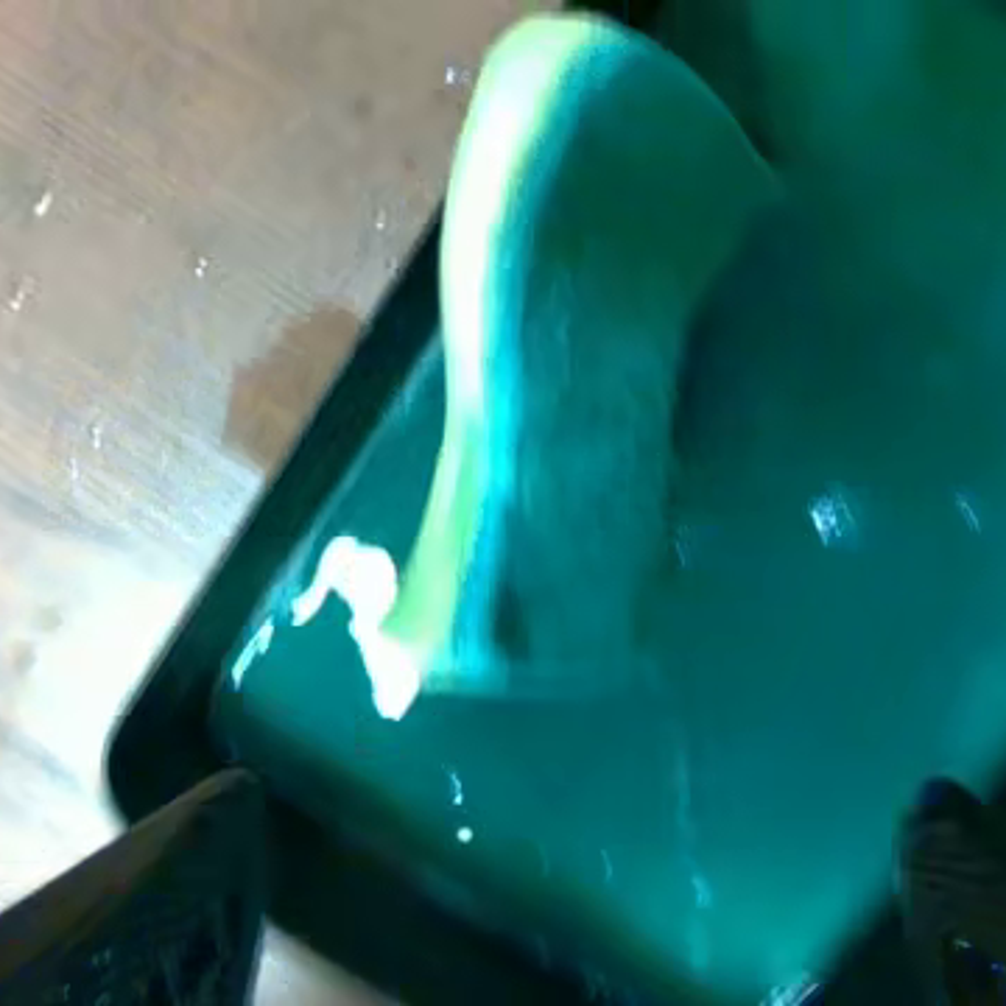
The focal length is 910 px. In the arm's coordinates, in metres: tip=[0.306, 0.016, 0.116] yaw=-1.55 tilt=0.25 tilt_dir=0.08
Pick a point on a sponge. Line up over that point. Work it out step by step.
Sponge: at (554, 364)
Spot straight below the gripper: (587, 598)
Gap right in the picture: about -0.006 m
Gap up in the picture: about 0.044 m
Picture right, in the arm's axes = (cos(yaw), sin(yaw)) = (cos(-1.55), sin(-1.55)) = (0.021, -1.000)
Picture up, in the arm's axes = (-sin(yaw), cos(yaw)) = (1.000, 0.021)
Move = gap right * picture right + gap up * picture up = -0.006 * (0.021, -1.000) + 0.044 * (1.000, 0.021) = (0.044, 0.007) m
New position = tip + move = (0.306, 0.016) + (0.044, 0.007) = (0.350, 0.023) m
Length of the move = sqrt(0.044^2 + 0.007^2) = 0.045 m
Lined up before the move (within 0.02 m)? 0.045 >= 0.02, so no
